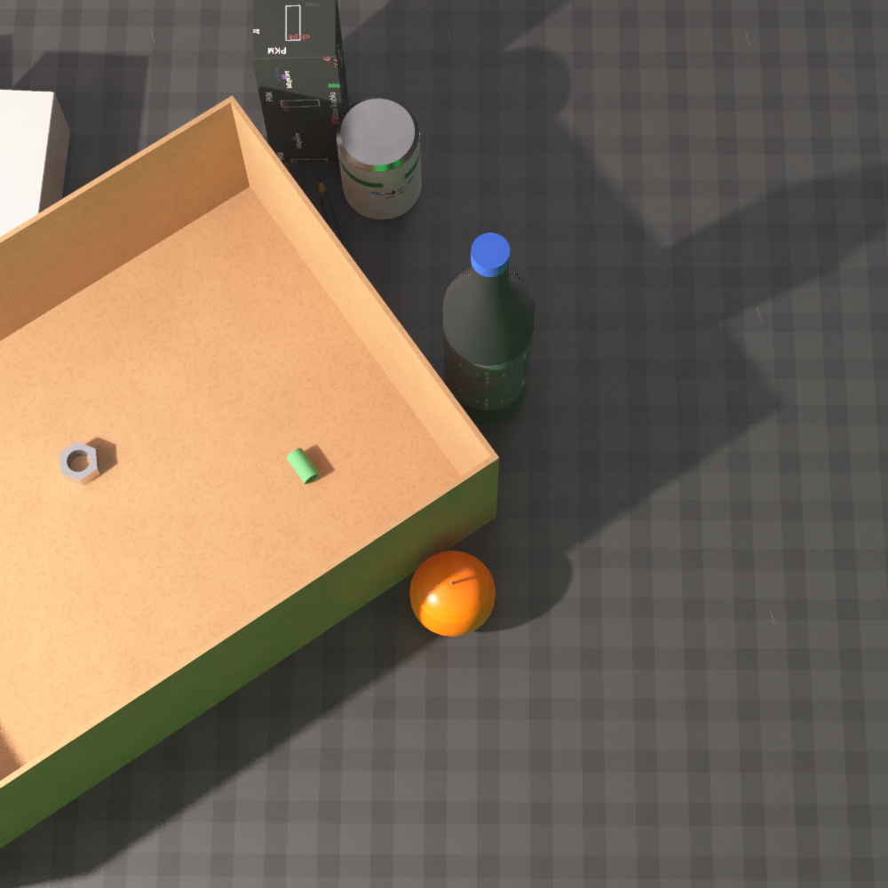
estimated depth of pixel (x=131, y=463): 1.86 meters
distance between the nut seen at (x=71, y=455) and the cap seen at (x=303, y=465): 0.21 meters
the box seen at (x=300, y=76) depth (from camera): 1.80 meters
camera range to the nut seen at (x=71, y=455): 1.86 meters
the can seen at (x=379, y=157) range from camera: 1.84 meters
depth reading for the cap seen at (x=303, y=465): 1.85 meters
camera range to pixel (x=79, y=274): 1.89 meters
